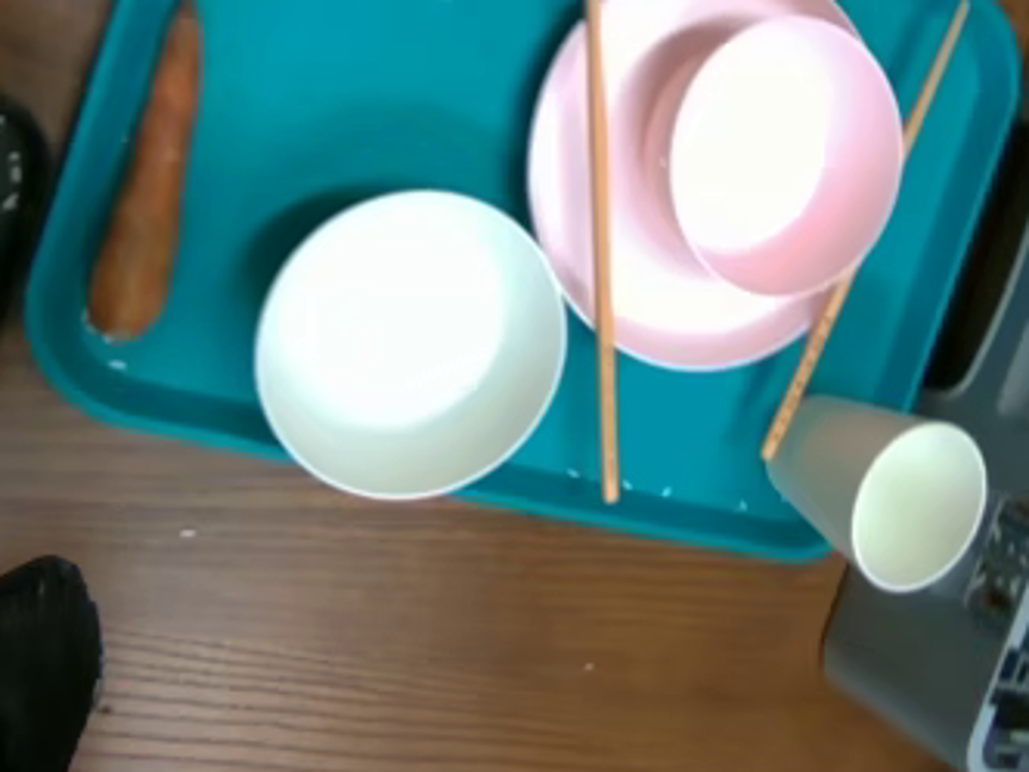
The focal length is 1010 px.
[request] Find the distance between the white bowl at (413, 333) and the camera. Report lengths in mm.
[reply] 406 mm
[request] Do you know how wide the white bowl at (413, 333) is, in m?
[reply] 0.12 m
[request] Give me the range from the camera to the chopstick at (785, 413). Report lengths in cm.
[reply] 48 cm
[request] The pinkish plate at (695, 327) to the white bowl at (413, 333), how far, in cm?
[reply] 14 cm
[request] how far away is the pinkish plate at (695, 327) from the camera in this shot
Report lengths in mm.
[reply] 473 mm
